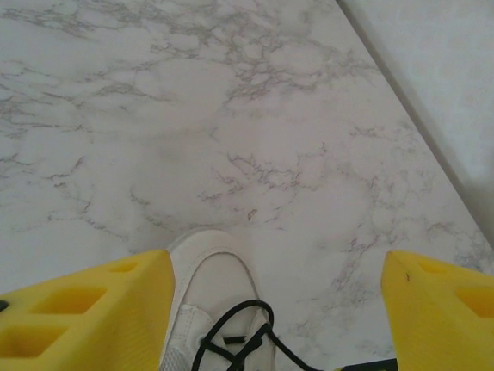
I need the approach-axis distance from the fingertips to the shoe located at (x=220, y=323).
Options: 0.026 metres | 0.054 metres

0.054 metres

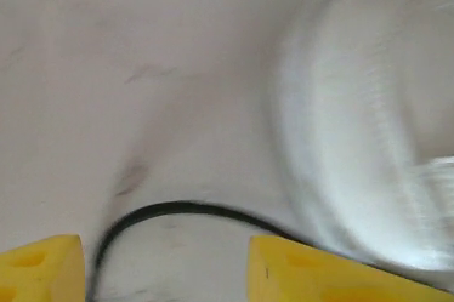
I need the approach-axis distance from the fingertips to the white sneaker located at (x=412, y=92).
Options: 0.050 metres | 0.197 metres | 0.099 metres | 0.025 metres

0.050 metres

